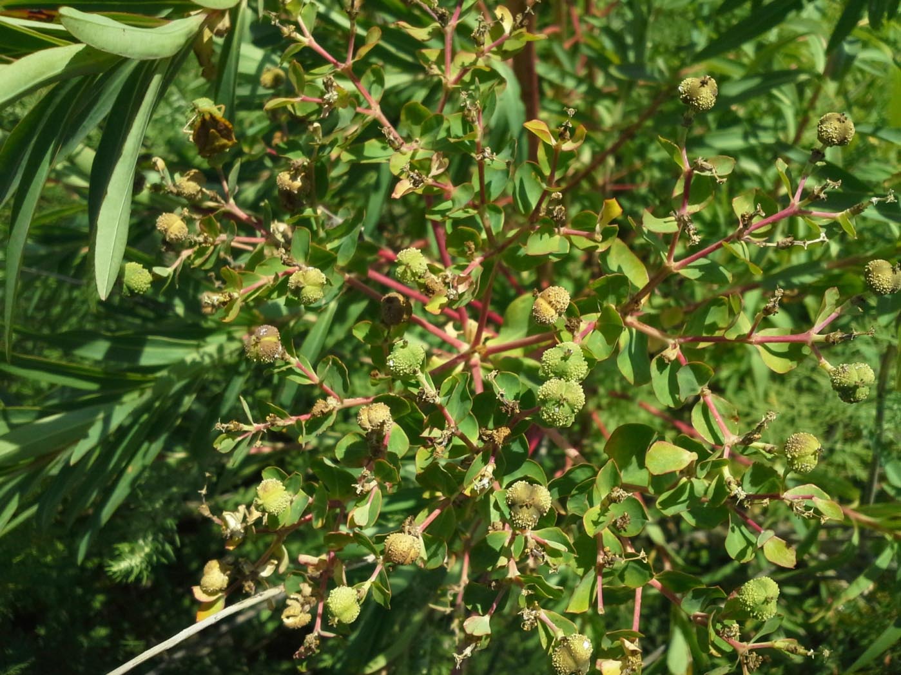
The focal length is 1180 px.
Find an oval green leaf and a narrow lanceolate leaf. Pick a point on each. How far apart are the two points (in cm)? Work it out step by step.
Oval green leaf: at (130, 34), depth ≈ 14.1 cm
Narrow lanceolate leaf: at (33, 192), depth ≈ 14.9 cm
Difference across the image ≈ 2.3 cm
Depth difference = 14.9 − 14.1 = 0.8 cm
Total distance = √(difference across the image² + depth difference²) = √(2.3² + 0.8²) = 2.4 cm
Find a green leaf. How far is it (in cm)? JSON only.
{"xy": [121, 172], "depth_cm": 15.3}
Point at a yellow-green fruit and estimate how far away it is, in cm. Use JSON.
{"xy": [527, 504], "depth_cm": 13.5}
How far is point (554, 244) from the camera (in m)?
0.148
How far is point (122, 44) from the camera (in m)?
0.139
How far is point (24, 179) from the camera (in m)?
0.150
